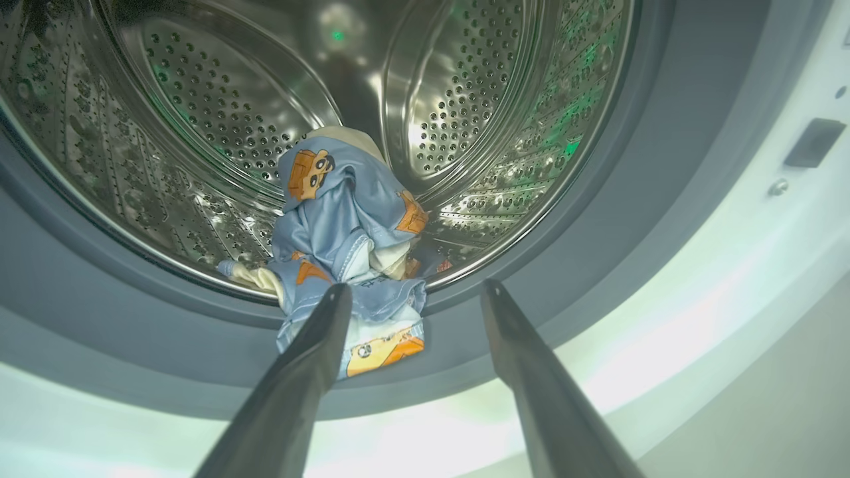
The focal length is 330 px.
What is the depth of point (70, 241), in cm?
16.1
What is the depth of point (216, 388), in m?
0.161
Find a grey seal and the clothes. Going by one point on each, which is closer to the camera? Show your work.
Grey seal: pixel (99, 319), depth ≈ 14.9 cm
Clothes: pixel (345, 225), depth ≈ 23.9 cm
Compare the depths: 14.9 < 23.9
Answer: grey seal
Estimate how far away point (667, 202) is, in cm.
13.7
